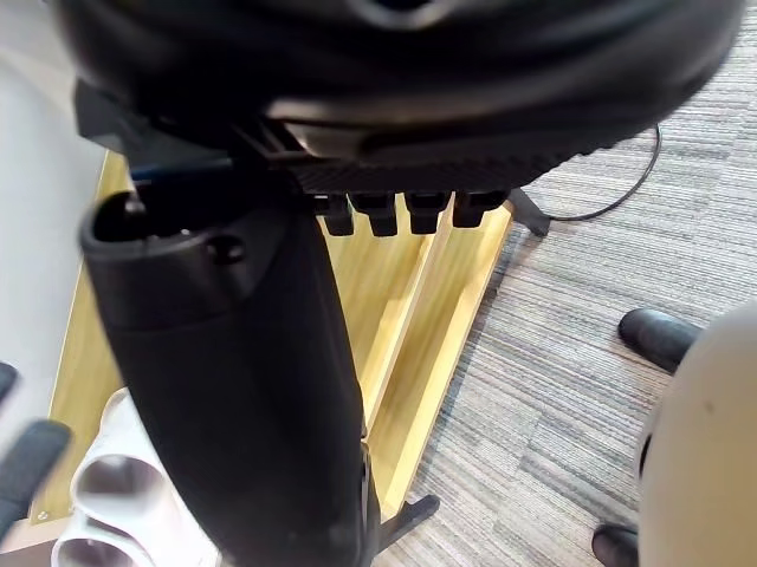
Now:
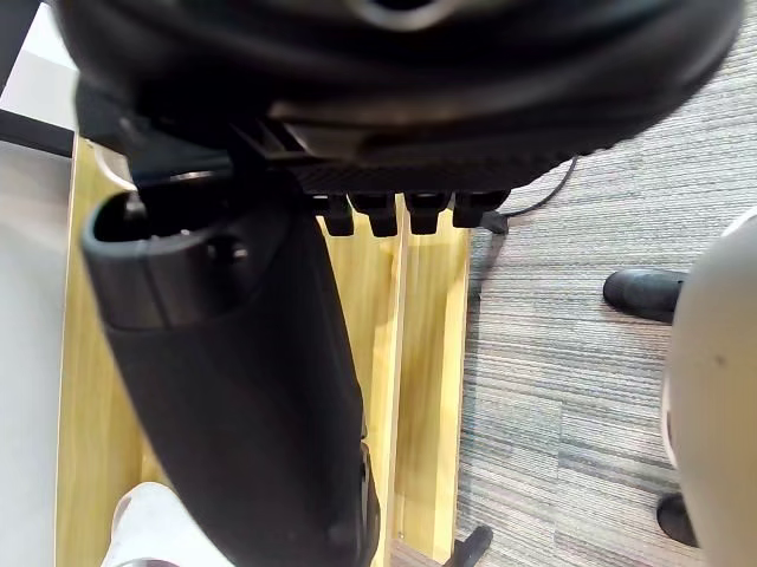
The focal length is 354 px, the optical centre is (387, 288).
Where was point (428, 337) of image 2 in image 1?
[435, 317]
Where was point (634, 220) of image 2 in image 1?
[676, 262]
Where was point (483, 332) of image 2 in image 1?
[488, 326]
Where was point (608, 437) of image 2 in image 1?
[573, 457]
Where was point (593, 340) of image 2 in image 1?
[592, 366]
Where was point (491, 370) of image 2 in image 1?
[485, 363]
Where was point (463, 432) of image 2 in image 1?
[440, 411]
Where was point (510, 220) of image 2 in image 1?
[553, 224]
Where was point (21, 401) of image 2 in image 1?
[43, 278]
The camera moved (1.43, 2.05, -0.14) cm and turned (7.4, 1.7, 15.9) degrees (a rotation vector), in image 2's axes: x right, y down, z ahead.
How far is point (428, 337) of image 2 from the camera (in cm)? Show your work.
In image 1: (435, 317)
Lens distortion: small
Corrected for the turn = (435, 317) rotated by (-7.4, -1.7, -15.9) degrees = (438, 350)
Shift in y = 350 - 337 = 13 px
Pixels from centre = 350 - 288 = 62 px
Depth = (focal length * move down - pixels from centre * move ahead) / shift = (354 * 2.05 - 62 * (-0.14)) / 13 = (725.7 - (-8.68)) / 13 = 734.38 / 13 = 56.5 cm
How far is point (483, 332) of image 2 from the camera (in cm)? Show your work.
In image 1: (488, 326)
Lens distortion: small
Corrected for the turn = (488, 326) rotated by (-7.4, -1.7, -15.9) degrees = (491, 344)
Shift in y = 344 - 332 = 12 px
Pixels from centre = 344 - 288 = 56 px
Depth = (focal length * move down - pixels from centre * move ahead) / shift = (354 * 2.05 - 56 * (-0.14)) / 12 = (725.7 - (-7.84)) / 12 = 733.54 / 12 = 61.1 cm
